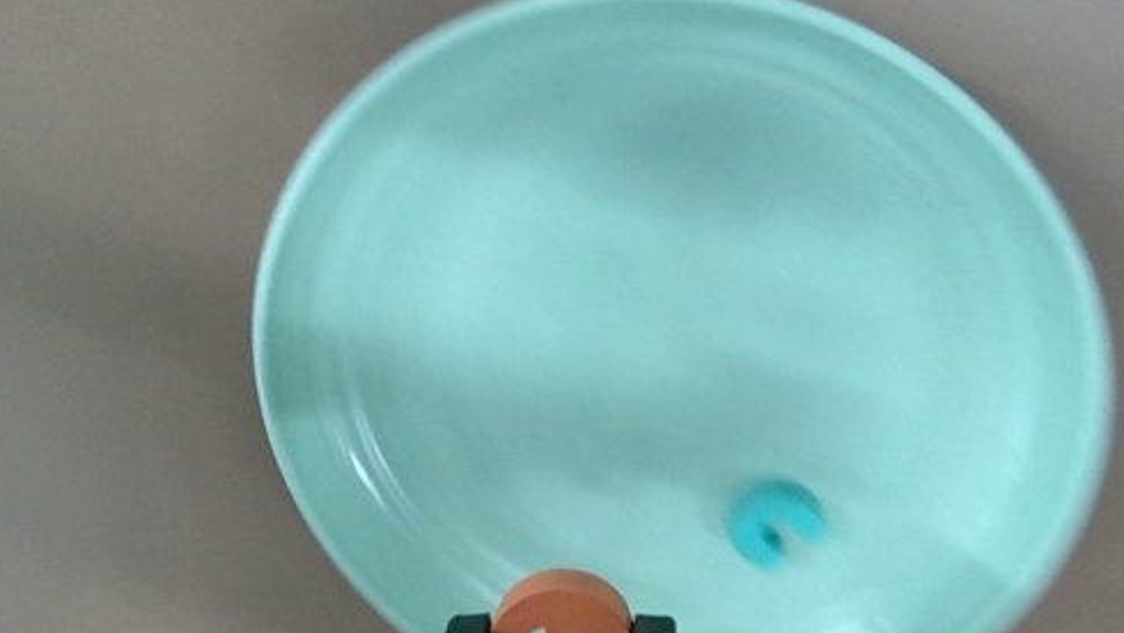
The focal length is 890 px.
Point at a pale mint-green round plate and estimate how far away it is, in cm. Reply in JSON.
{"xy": [645, 251], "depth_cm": 21.4}
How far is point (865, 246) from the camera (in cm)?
20.4
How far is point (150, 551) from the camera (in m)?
0.286
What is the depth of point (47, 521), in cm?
28.7
